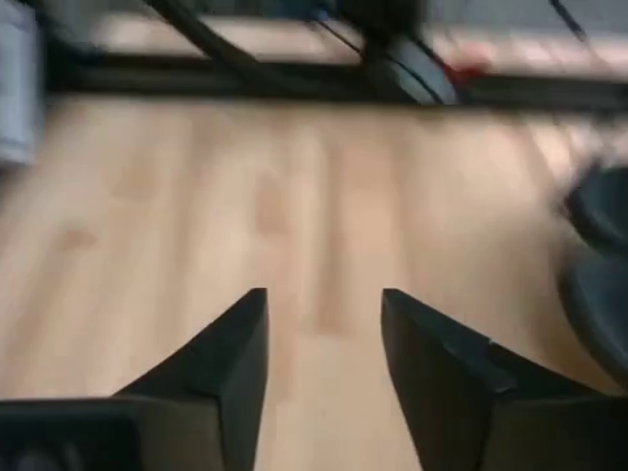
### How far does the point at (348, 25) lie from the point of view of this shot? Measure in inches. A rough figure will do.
17 in

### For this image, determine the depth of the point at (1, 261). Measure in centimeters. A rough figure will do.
32 cm

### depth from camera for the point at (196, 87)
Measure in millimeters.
454 mm

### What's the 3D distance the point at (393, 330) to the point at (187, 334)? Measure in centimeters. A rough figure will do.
23 cm

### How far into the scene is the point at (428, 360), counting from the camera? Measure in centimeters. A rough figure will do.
8 cm

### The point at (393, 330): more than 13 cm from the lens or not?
nope

